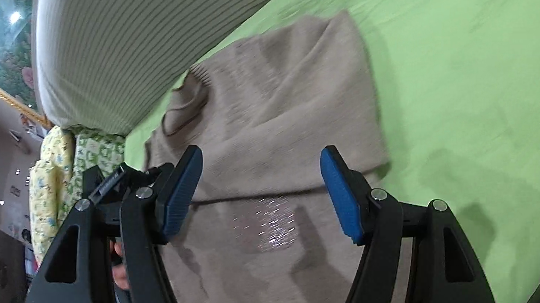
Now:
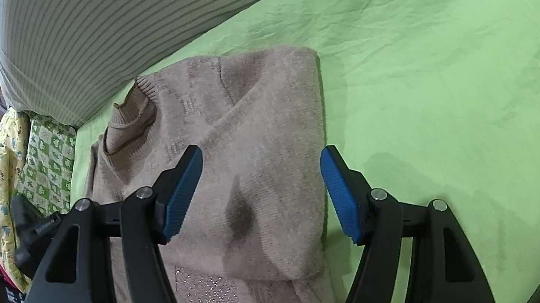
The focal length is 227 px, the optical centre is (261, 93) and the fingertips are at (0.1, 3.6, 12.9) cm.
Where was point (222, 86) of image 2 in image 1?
[263, 55]
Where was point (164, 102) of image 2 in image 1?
[217, 80]
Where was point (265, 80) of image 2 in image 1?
[298, 48]
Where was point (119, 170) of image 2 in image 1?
[177, 150]
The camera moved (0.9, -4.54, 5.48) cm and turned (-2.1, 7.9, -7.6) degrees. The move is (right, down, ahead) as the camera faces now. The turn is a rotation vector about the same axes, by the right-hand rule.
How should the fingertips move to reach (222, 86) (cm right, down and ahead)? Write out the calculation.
In image 1: (263, 55)
Lens distortion: small
Without the rotation = (263, 55) rotated by (2.1, -7.9, 7.6) degrees = (237, 45)
Parallax in y = 45 - 86 = -41 px
Pixels from centre = 45 - 93 = -48 px
Depth = (focal length * move down - pixels from centre * move ahead) / parallax = (227 * (-4.54) - (-48) * 5.48) / (-41) = (-1030.58 - (-263.04)) / (-41) = -767.54 / (-41) = 18.7 cm
Right of the camera = (x - centre x) * depth / focal length = (222 - 261) * 18.7 / 227 = -3.2 cm
Down from the camera = (y - centre y) * depth / focal length = (86 - 93) * 18.7 / 227 = -0.6 cm
Offset = (right, down, depth) - fingertips = (-3.2, -0.6, 18.7) - (0.1, 3.6, 12.9) = (-3.3, -4.2, 5.8) cm
Would closing now pinch that exact spot? no
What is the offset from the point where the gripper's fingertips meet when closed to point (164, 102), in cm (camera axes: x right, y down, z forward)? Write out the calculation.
In image 1: (217, 80)
Lens distortion: small
Without the rotation = (217, 80) rotated by (2.1, -7.9, 7.6) degrees = (186, 63)
Parallax in y = 63 - 102 = -39 px
Pixels from centre = 63 - 93 = -30 px
Depth = (focal length * move down - pixels from centre * move ahead) / parallax = (227 * (-4.54) - (-30) * 5.48) / (-39) = (-1030.58 - (-164.4)) / (-39) = -866.18 / (-39) = 22.2 cm
Right of the camera ≈ -10.1 cm
Down from the camera ≈ 1.0 cm
Offset = (right, down, depth) - fingertips = (-10.1, 1.0, 22.2) - (0.1, 3.6, 12.9) = (-10.2, -2.6, 9.3) cm
Would closing now pinch that exact spot? no
